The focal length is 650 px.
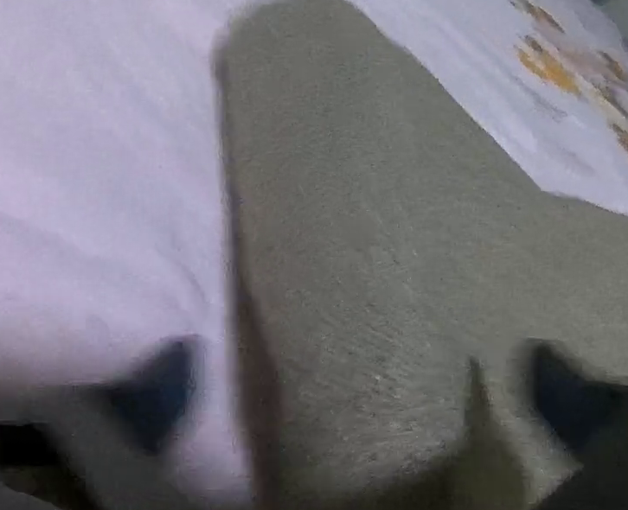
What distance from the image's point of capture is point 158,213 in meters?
0.190

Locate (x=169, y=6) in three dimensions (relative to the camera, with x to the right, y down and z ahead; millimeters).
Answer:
(-66, -109, 269)

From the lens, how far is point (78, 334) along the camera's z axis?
15.1 centimetres

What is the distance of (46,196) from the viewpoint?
168 millimetres

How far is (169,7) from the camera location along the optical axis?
10.58 inches

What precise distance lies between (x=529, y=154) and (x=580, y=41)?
500mm

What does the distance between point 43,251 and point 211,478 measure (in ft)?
0.233

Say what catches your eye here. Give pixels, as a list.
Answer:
- grey pants [363,219]

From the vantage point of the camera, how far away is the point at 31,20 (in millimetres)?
212

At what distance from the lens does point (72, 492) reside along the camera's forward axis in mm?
76

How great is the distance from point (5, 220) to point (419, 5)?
38.0 cm

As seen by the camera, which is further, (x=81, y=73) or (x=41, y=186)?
(x=81, y=73)

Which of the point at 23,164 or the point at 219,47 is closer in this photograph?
the point at 23,164

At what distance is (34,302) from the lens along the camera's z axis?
0.486ft

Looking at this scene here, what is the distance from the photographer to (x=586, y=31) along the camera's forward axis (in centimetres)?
90.1

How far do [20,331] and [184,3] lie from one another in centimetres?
19.0

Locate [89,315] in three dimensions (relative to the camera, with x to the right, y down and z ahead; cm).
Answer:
(-5.6, 1.6, 15.6)

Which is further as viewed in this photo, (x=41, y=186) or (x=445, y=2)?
(x=445, y=2)
